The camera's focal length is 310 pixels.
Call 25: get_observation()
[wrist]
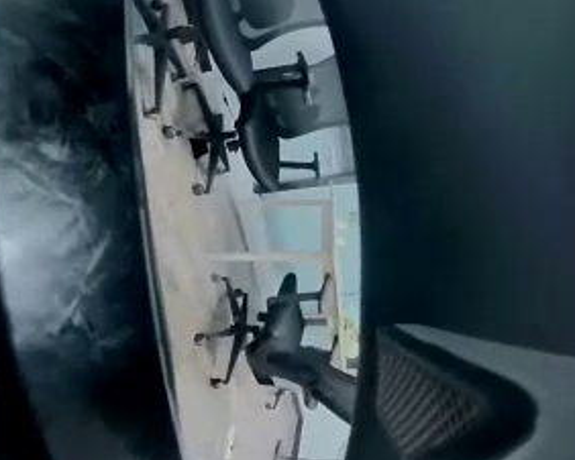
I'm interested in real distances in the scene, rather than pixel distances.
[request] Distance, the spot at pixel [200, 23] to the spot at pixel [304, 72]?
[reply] approx. 0.50 metres
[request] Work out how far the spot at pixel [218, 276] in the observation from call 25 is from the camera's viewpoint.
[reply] approx. 1.94 metres
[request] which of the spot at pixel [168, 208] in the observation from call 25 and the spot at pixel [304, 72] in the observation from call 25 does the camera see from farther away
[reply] the spot at pixel [168, 208] in the observation from call 25
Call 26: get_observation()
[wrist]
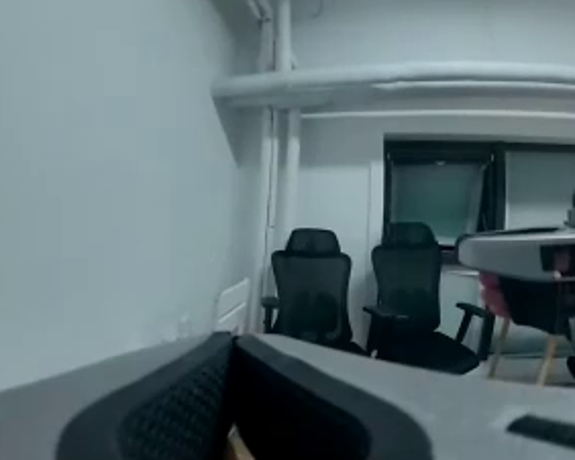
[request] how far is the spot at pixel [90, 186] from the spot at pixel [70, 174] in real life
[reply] approx. 0.11 metres
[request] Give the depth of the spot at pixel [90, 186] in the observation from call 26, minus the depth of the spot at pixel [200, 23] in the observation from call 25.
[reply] 0.22 metres
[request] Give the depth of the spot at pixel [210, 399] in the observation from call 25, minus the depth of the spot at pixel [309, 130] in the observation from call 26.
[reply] -0.65 metres
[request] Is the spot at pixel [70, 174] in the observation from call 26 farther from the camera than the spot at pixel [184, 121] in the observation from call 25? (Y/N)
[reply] N
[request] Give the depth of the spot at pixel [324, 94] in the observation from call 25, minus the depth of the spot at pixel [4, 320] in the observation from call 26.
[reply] 0.93 metres
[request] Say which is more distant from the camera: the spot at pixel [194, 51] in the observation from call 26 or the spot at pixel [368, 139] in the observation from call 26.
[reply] the spot at pixel [368, 139] in the observation from call 26
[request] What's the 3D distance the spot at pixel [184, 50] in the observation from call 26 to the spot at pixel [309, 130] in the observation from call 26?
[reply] approx. 1.13 metres
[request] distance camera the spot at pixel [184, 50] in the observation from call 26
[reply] approx. 1.56 metres
